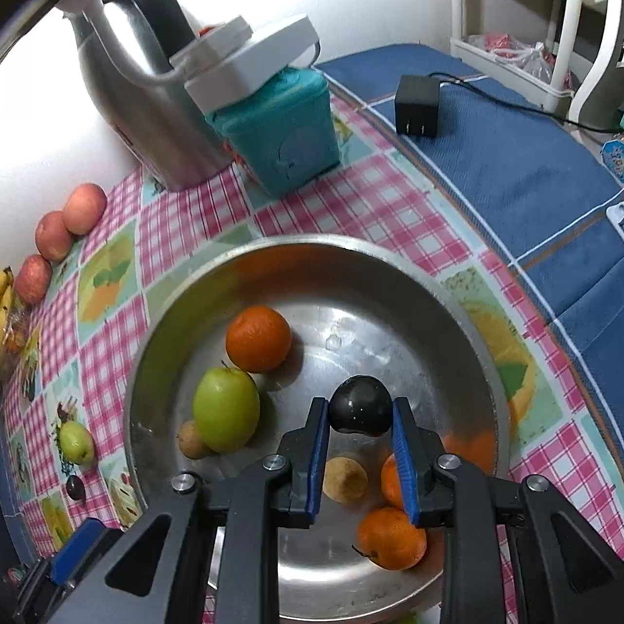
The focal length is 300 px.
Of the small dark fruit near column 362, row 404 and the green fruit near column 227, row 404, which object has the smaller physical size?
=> small dark fruit
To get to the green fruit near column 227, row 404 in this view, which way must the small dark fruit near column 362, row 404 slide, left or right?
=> left
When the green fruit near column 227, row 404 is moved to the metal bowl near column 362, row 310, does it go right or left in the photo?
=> right
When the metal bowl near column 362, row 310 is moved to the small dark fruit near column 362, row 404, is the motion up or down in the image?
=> down
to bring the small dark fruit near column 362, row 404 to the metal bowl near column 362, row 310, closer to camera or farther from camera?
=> farther
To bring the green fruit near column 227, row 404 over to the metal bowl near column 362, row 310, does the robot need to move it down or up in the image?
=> up
